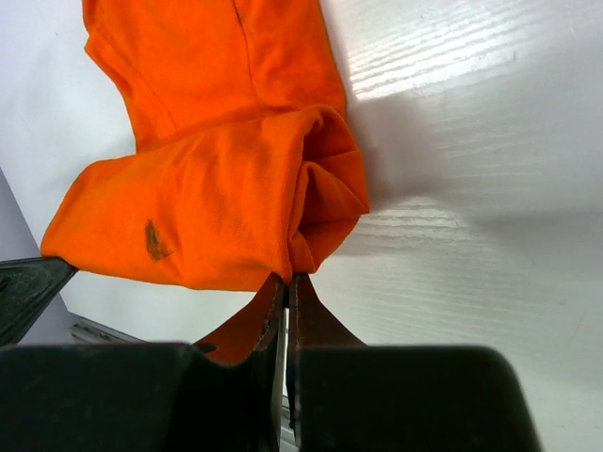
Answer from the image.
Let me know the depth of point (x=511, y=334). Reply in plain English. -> 0.168m from the camera.
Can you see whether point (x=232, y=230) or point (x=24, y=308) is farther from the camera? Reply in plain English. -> Point (x=24, y=308) is the more distant one.
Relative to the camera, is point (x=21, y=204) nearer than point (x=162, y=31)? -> no
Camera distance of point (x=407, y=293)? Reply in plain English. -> Looks like 0.195m.
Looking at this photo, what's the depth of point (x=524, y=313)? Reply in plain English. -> About 0.161m.
